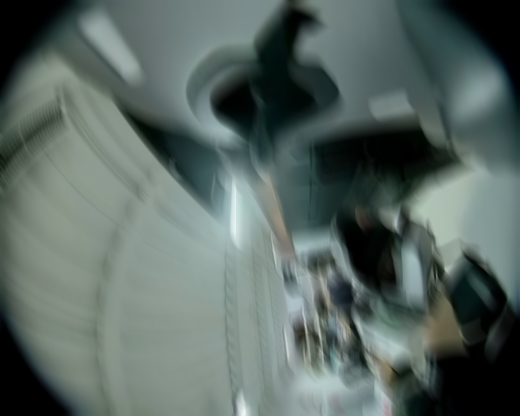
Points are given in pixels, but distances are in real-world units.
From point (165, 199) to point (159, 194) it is 8.2in.
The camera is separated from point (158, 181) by 40.1in.
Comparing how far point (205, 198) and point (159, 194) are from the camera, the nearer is point (205, 198).
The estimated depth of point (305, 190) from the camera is 13.0in.
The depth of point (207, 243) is 68.5in.
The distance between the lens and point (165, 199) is 46.8in.
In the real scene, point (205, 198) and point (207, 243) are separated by 70.0in, point to point.
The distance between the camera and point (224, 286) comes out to 69.8in.
